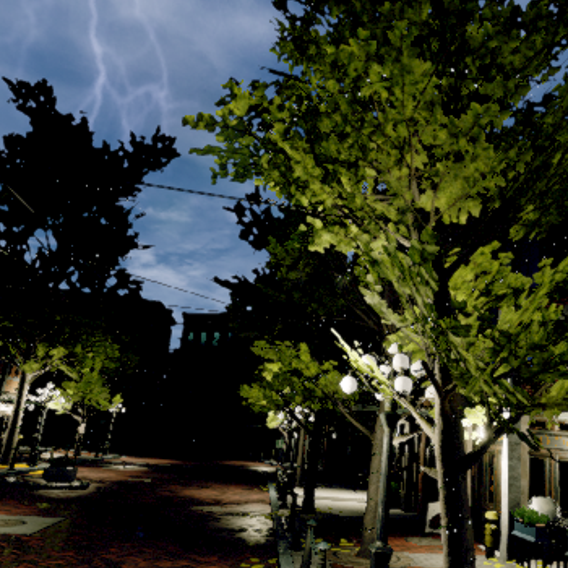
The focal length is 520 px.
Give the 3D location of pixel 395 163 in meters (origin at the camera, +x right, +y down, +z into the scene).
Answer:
(1.13, -1.19, 5.04)

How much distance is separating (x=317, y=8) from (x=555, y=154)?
15.6 feet

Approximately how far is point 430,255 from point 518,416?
1.65m

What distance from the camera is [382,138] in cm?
499

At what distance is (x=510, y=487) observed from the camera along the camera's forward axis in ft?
33.8

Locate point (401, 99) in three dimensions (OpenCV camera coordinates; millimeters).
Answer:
(1114, -1692, 4734)

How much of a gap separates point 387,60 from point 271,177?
1769mm

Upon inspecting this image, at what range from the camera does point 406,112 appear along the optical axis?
15.6 feet

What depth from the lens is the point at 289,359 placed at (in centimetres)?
1706

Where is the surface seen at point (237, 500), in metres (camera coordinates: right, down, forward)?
(-1.46, 7.60, 18.39)

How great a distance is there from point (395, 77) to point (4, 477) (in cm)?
2057

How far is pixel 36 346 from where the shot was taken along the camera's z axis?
81.3ft

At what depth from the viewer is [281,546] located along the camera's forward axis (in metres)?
10.4

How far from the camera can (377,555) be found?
257 inches

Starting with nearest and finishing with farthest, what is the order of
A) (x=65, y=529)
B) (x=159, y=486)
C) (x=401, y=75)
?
(x=401, y=75) → (x=65, y=529) → (x=159, y=486)

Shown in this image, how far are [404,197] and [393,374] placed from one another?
306cm

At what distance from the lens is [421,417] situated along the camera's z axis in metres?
5.94

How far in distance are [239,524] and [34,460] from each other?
14565 mm

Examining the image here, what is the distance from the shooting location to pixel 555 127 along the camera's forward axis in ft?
14.9

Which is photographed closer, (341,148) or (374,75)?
(374,75)

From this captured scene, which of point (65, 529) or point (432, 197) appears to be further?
point (65, 529)

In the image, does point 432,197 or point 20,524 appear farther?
point 20,524

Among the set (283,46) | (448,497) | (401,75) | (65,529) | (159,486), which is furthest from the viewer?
(159,486)
